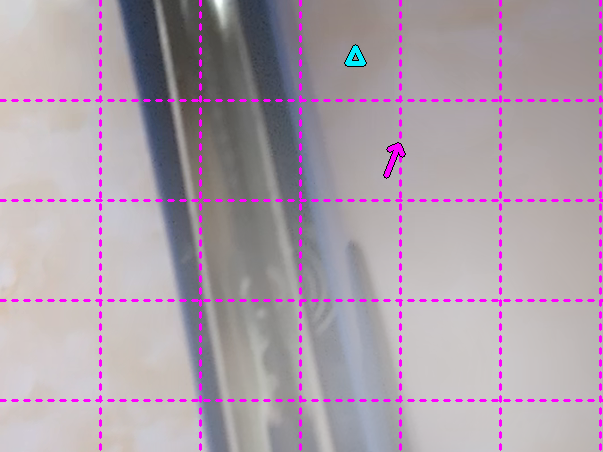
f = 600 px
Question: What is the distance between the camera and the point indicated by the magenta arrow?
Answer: 0.106 m

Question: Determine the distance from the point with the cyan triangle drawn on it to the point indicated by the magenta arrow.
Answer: 0.016 m

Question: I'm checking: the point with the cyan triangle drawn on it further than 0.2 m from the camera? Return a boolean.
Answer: false

